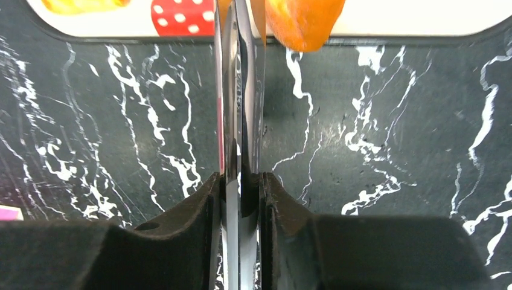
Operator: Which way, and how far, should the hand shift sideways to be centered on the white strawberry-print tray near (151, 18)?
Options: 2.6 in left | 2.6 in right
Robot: 2.6 in left
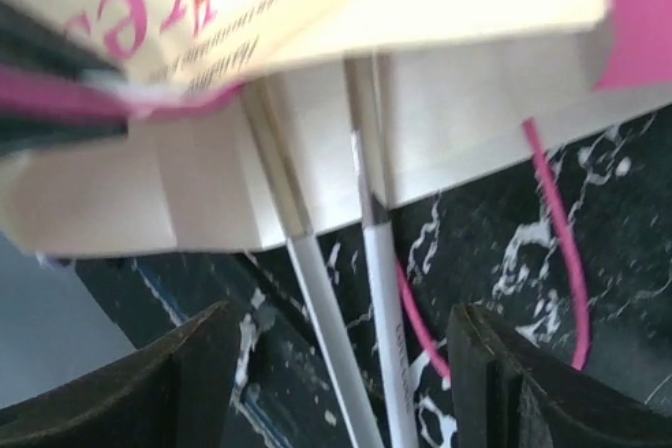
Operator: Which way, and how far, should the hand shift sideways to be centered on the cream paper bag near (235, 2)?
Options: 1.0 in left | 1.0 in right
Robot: 1.0 in left
